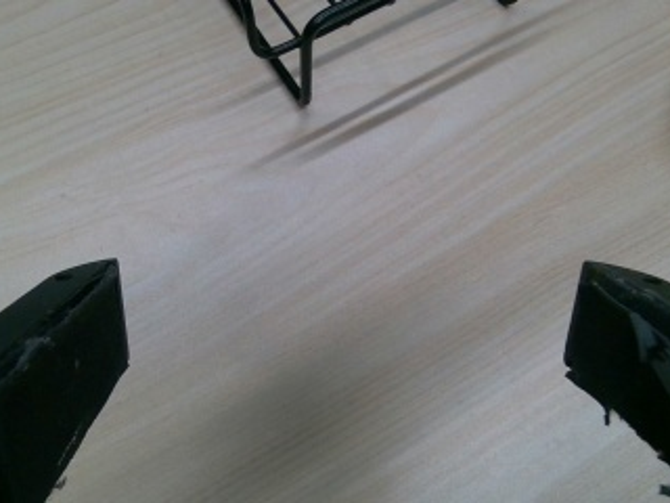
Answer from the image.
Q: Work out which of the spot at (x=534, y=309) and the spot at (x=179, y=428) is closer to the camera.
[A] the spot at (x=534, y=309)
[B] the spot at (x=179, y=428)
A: B
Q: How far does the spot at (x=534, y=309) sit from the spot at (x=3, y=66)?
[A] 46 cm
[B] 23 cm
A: B
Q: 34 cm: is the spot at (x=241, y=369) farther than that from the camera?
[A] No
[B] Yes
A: A
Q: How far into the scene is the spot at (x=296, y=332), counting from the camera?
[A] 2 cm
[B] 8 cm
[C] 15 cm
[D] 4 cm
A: C
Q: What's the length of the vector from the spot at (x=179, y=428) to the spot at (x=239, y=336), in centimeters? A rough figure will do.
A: 3 cm.
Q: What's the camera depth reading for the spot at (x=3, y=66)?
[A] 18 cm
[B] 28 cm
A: A
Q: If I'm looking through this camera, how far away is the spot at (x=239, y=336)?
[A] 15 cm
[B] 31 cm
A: A
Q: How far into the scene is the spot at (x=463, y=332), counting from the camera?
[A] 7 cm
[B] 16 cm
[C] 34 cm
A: B
